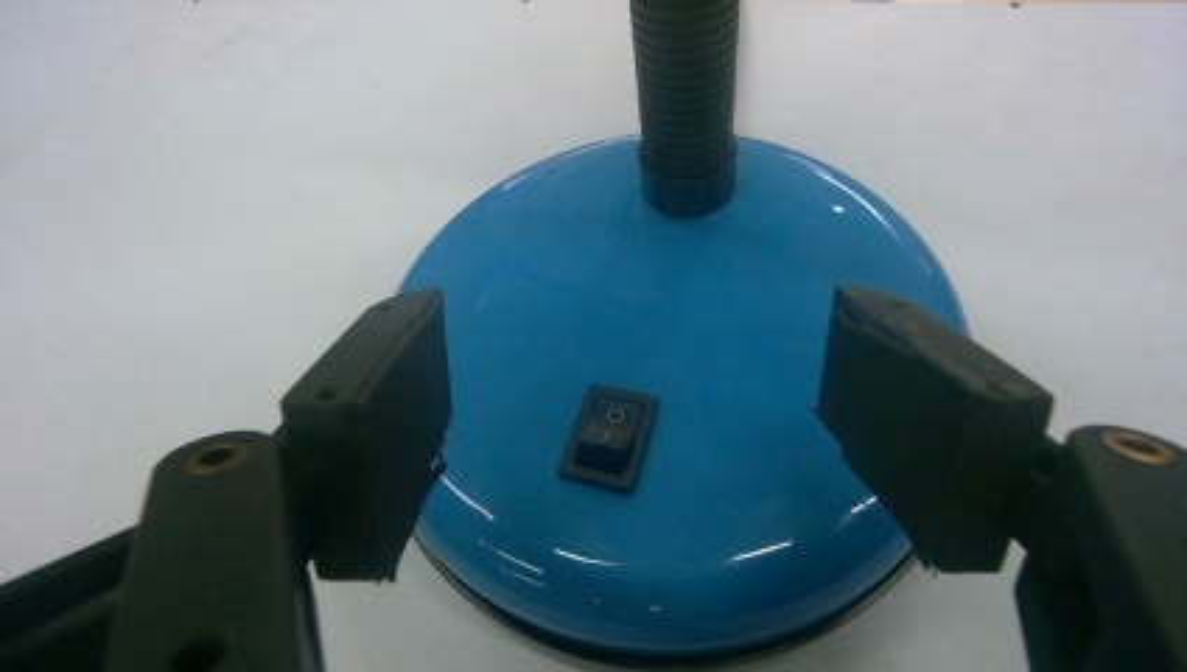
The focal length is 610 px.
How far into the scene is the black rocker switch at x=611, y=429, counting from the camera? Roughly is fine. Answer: ~5 in
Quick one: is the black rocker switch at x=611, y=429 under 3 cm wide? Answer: Yes
